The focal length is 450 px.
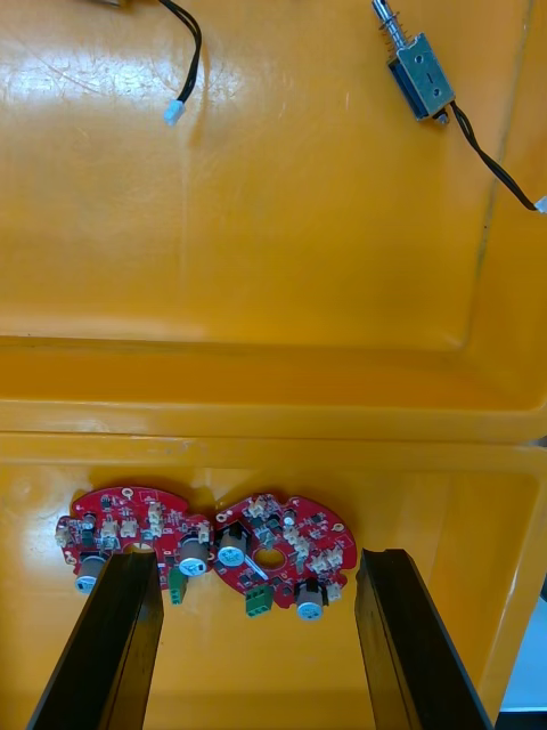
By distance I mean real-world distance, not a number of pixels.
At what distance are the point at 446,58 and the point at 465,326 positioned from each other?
0.128 m

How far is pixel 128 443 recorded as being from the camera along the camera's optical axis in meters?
0.183

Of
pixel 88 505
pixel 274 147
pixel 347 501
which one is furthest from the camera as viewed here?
pixel 347 501

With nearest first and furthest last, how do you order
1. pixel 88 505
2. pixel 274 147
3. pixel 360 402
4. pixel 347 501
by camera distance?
pixel 360 402 → pixel 274 147 → pixel 88 505 → pixel 347 501

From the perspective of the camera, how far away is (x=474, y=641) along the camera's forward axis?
245 millimetres

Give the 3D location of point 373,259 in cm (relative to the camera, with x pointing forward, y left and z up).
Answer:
(22.8, -5.6, 4.8)

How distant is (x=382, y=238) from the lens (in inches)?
8.84

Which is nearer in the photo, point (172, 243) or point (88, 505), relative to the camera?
point (172, 243)

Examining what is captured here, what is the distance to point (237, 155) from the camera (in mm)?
209

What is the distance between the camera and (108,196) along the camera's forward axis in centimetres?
21.3

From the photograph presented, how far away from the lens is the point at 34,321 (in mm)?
230

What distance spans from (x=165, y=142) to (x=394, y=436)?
0.167 metres

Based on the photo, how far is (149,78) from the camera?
0.646 ft

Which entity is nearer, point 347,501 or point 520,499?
point 520,499

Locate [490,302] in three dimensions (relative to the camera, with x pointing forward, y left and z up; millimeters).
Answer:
(227, -116, 26)

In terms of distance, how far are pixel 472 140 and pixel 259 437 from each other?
159mm

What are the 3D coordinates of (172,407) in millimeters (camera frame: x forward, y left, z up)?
(179, 36, -21)

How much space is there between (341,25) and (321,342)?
5.72 inches

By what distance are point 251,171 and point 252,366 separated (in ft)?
0.304

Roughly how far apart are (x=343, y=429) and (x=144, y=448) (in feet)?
0.271

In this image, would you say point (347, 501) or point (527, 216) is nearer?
point (527, 216)

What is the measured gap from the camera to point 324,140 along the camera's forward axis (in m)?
0.209

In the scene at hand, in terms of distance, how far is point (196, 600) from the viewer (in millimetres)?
295
